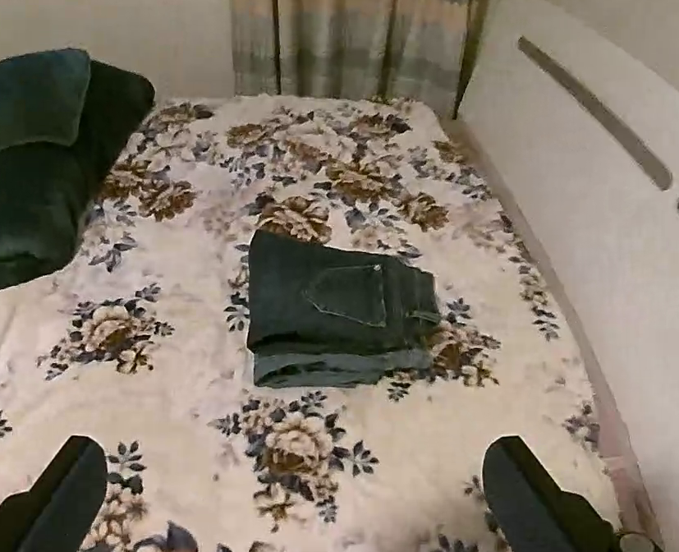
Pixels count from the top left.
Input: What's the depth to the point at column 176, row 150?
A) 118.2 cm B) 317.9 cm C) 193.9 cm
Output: A
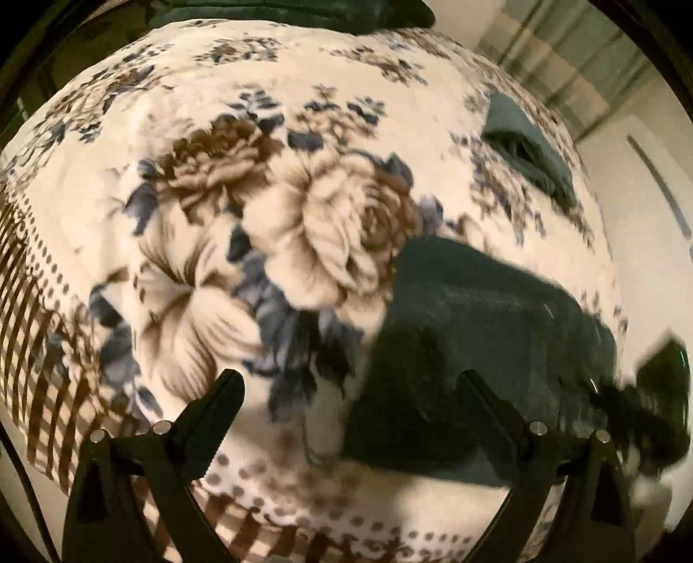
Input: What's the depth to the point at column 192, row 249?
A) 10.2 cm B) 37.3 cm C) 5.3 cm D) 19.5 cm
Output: D
